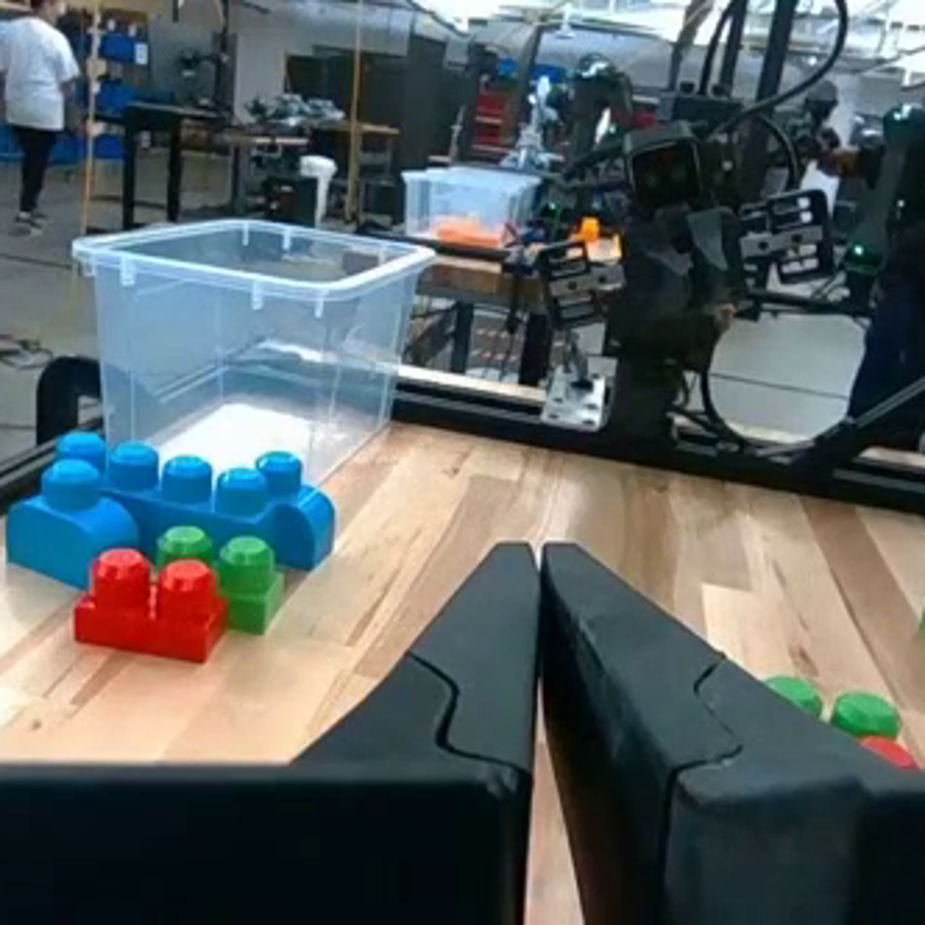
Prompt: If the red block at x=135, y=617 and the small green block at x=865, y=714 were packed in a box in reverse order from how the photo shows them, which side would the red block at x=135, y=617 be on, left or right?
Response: right

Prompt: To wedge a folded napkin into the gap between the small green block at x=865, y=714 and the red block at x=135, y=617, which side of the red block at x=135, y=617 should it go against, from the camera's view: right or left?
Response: right

